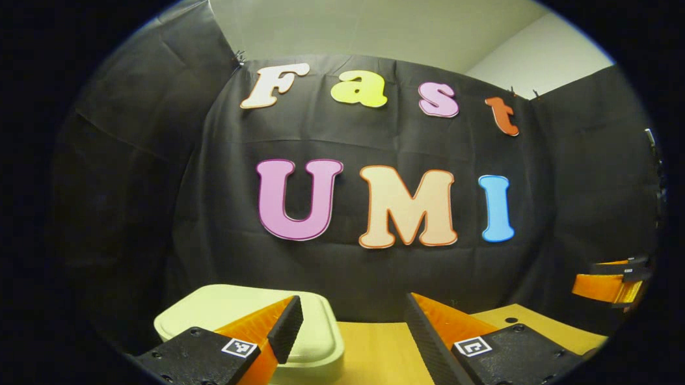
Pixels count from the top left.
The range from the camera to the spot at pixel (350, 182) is 68 centimetres.
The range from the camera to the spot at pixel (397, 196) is 66 centimetres.
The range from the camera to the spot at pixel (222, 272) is 67 centimetres.
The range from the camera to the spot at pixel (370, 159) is 69 centimetres.
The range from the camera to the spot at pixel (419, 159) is 69 centimetres.
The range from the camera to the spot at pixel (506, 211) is 61 centimetres.
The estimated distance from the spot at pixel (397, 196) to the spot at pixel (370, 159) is 17 centimetres.
